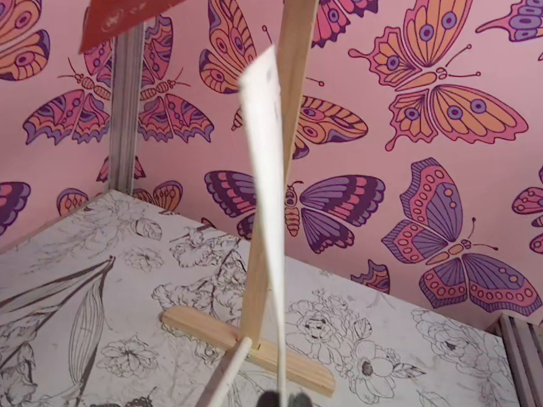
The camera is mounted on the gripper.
(1) Can you tell if the point at (103, 326) is more than 1 meter away from the camera?
Solution: no
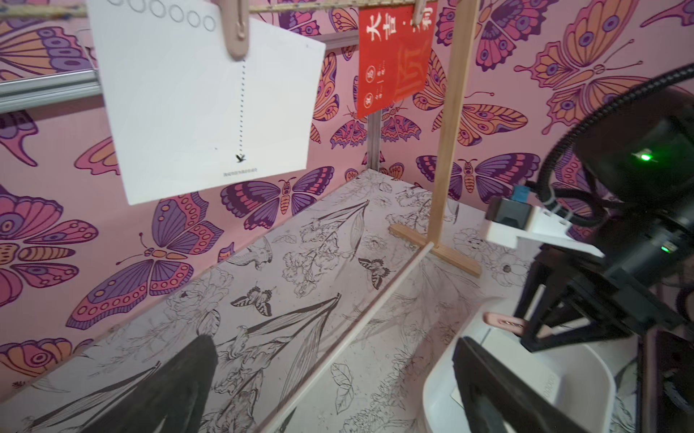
(2) Can you tell if the point at (66, 408) is more than 0.9 meters away from the camera?
Solution: no
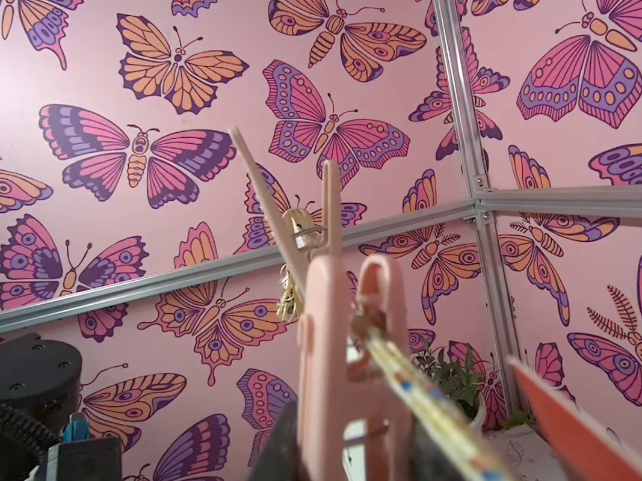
(3) Can you tell if the point at (630, 245) is more than 0.2 meters away from the camera?
Solution: yes
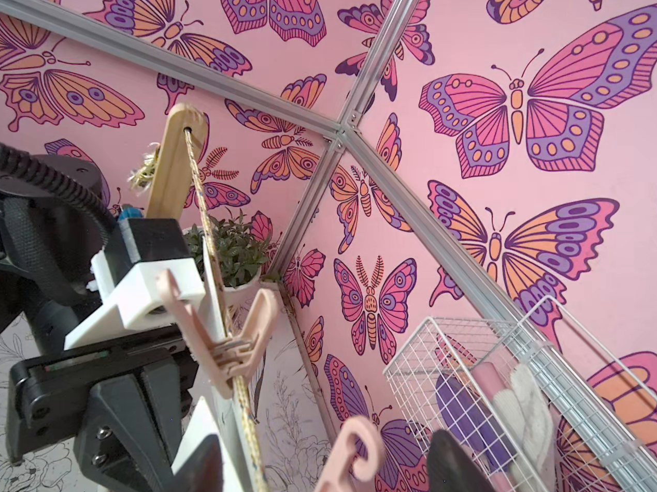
(4) Can you tell if the point at (552, 264) is more than 0.2 meters away from the camera?
Solution: yes
